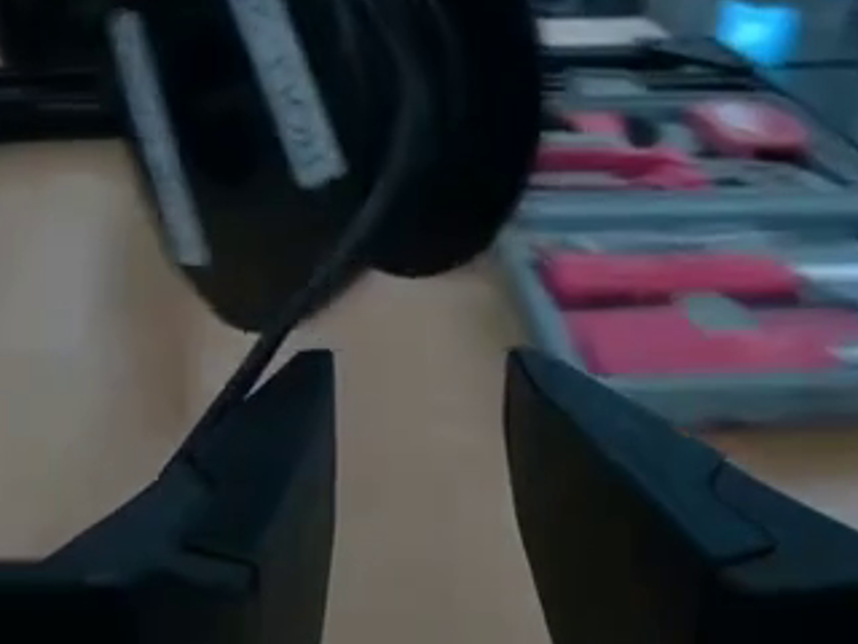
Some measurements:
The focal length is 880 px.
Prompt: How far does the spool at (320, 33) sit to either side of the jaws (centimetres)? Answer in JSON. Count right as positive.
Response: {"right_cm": -1.3}

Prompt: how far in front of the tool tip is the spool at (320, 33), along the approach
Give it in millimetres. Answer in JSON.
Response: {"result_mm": 16}

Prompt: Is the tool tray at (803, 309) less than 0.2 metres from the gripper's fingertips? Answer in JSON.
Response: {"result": false}

